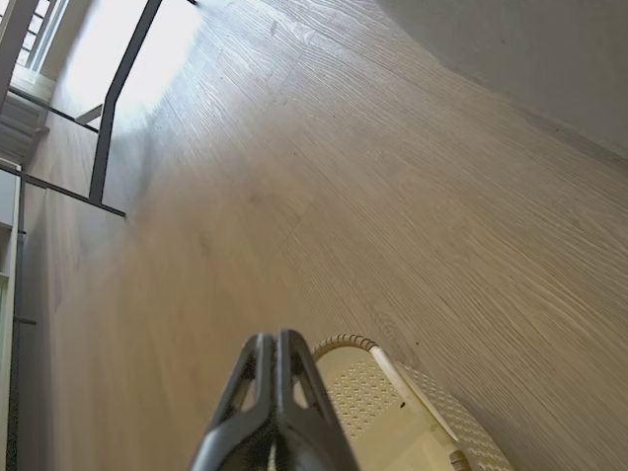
additional distance pixel (97, 271) beyond pixel (13, 43) (m):
0.4
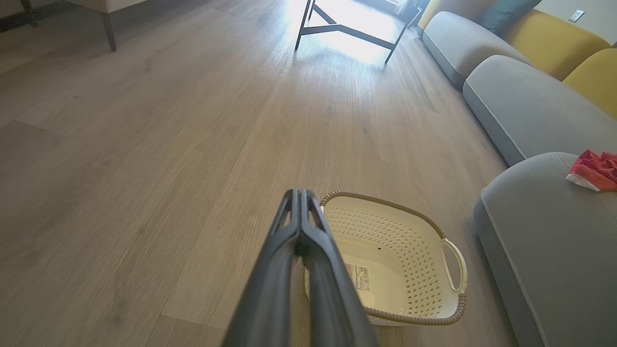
additional distance pixel (511, 192) beyond pixel (543, 230) (m):
0.1
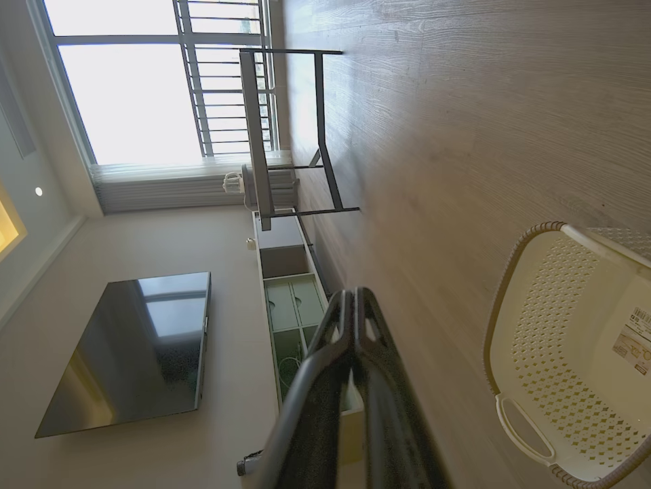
additional distance pixel (109, 25) beyond pixel (342, 57) (m):
1.5
